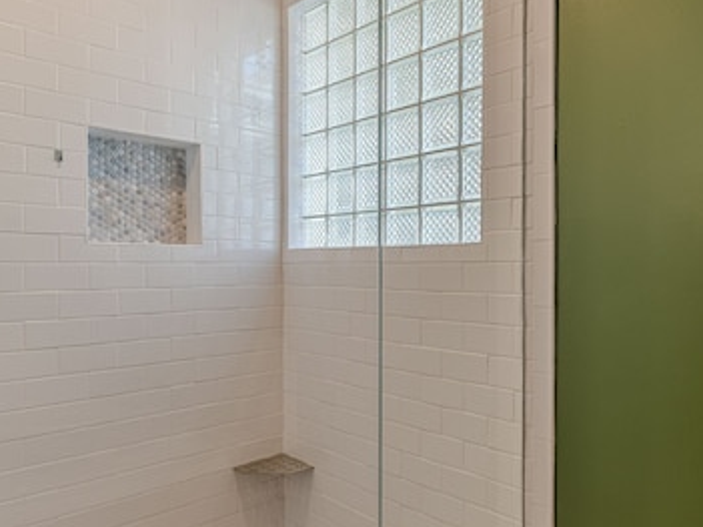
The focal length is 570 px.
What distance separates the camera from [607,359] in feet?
4.03

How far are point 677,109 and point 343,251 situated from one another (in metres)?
1.19

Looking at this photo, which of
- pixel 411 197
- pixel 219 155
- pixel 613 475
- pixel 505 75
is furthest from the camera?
pixel 219 155

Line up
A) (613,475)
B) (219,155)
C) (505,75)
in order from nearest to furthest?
(613,475), (505,75), (219,155)

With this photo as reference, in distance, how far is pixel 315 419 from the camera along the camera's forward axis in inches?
84.0

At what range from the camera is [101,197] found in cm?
191

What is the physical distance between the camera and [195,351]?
2.08 metres

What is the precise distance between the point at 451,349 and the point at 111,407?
111 centimetres

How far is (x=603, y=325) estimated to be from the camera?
1.23 meters

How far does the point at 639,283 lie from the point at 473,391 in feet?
1.86

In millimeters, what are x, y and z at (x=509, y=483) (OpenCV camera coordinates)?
(419, 577, 1448)

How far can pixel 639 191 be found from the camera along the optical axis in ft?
3.82

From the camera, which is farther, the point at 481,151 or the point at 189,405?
the point at 189,405

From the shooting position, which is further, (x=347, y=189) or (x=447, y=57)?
(x=347, y=189)

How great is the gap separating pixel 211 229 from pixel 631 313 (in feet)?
4.79

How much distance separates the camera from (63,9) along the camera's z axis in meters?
1.79

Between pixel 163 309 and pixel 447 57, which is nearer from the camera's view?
pixel 447 57

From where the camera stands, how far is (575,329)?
129cm

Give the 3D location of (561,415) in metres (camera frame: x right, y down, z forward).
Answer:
(0.51, 0.37, 1.33)

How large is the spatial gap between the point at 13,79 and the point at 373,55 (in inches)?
42.5

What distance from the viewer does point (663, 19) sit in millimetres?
1122

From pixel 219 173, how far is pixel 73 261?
0.57 meters

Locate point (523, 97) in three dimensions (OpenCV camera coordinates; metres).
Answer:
(0.44, -0.42, 1.42)
